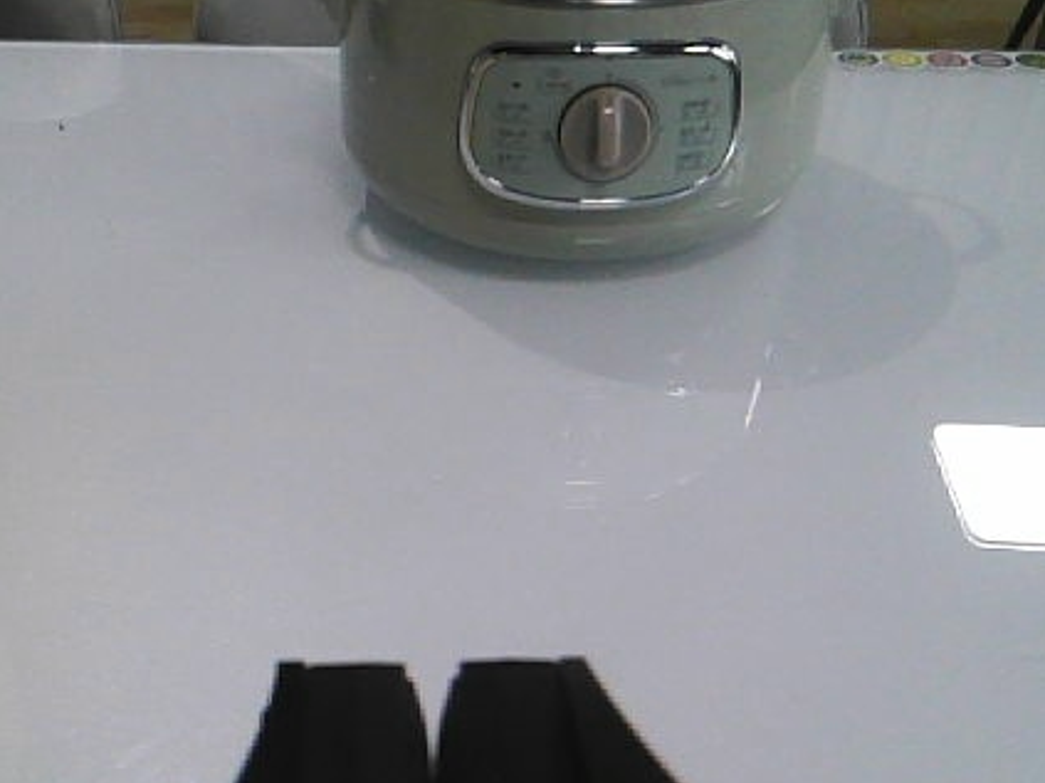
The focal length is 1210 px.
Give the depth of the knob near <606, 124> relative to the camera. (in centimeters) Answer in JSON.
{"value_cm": 52}

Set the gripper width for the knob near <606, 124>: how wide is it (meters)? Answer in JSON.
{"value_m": 0.04}

